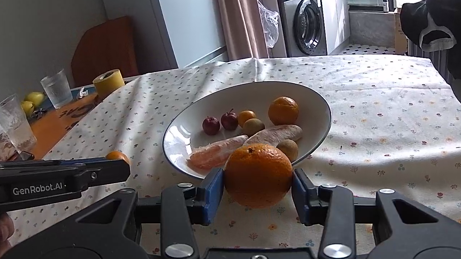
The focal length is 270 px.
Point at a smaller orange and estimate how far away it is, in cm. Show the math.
Pixel: (284, 109)
Edges: (268, 110), (299, 110)
Size in the image = 299 − 268 = 31 px
Physical size ≈ 3.9 cm
Depth = focal length × physical size / size in the image = 270 × 3.9 / 31 = 34.0 cm
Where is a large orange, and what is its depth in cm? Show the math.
Pixel: (258, 172)
Edges: (258, 143), (258, 207)
Size in the image = 207 − 143 = 64 px
Physical size ≈ 3.4 cm
Depth = focal length × physical size / size in the image = 270 × 3.4 / 64 = 14.3 cm
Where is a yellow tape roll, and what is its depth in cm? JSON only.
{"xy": [109, 81], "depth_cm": 59.3}
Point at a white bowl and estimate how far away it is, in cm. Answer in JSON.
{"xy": [183, 135], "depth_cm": 34.9}
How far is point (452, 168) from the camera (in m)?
0.220
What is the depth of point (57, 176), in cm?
9.6
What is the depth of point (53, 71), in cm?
109.1
